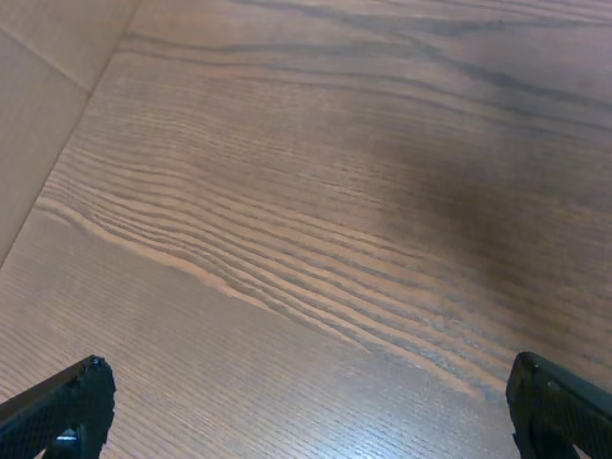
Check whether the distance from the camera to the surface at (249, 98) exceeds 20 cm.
Yes
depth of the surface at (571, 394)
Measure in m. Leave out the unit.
0.073
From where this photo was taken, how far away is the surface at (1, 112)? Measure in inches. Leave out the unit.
15.0
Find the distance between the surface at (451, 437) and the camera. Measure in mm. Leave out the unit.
262
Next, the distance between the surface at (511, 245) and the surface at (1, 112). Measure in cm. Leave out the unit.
45.4
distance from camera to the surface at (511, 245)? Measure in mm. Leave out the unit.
286
